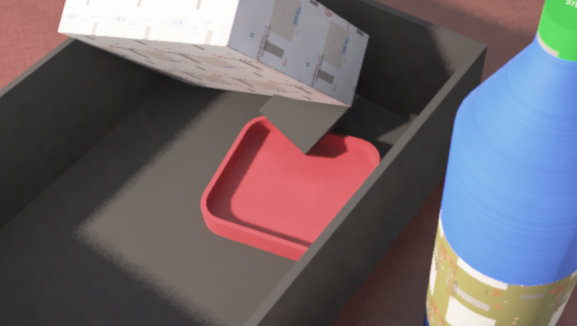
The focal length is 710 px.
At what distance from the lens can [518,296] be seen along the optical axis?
0.401m

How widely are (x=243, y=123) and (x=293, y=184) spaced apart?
0.093 metres

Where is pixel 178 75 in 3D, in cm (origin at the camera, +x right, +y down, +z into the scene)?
(-10.4, -8.2, 67.5)

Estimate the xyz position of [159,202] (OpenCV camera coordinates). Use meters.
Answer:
(-0.116, 0.035, 0.638)

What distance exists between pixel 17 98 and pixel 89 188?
0.362 ft

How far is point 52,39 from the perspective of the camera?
0.796 metres

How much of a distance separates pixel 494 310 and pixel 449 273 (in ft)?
0.110

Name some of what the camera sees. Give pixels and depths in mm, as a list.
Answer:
- box (216,26): 480 mm
- tray (283,187): 633 mm
- bottle (529,187): 331 mm

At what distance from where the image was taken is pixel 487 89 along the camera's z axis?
0.346 m

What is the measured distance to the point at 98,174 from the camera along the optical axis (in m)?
0.663

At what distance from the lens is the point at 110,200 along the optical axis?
2.111ft

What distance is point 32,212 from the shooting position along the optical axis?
25.26 inches

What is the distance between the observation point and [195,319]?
1.843ft

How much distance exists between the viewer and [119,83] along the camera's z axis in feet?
2.219
